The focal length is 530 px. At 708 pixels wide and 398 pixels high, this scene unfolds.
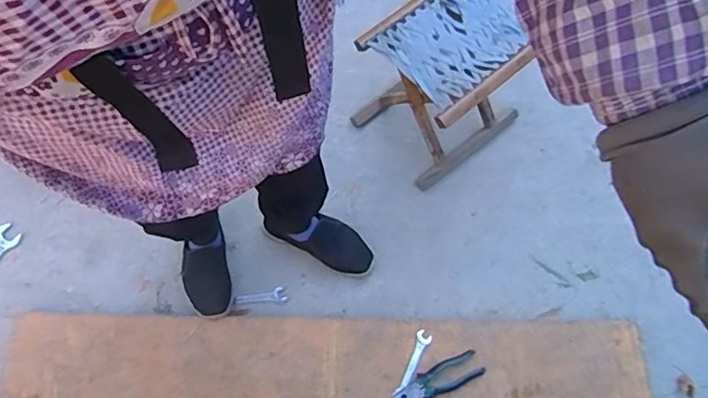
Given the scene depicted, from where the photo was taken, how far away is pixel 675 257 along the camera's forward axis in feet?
0.855

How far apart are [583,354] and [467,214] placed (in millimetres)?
362

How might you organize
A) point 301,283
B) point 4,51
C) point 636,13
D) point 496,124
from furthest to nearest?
point 496,124, point 301,283, point 636,13, point 4,51

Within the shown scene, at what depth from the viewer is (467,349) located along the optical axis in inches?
41.65

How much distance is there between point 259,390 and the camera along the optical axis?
1036 mm

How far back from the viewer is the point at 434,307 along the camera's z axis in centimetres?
111.5

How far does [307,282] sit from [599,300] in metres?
0.607

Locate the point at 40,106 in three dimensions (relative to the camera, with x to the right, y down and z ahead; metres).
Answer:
(-0.267, -0.079, 0.444)

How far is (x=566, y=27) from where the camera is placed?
271mm

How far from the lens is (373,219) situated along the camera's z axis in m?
1.197

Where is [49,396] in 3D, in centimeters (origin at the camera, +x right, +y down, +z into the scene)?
(-60.2, 39.1, 101.2)

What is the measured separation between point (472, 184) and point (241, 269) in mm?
550

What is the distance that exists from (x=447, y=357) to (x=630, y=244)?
0.452 meters

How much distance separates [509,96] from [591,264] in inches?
16.29

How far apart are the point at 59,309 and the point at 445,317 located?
808mm

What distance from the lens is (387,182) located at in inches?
48.44

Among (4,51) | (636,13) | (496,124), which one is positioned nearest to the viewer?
(4,51)

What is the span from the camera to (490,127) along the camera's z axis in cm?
124.6

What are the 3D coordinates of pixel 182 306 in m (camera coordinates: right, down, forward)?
(-0.359, 0.226, 1.095)

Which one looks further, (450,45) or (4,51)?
(450,45)

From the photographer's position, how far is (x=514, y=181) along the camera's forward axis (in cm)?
121.6

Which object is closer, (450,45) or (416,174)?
(450,45)
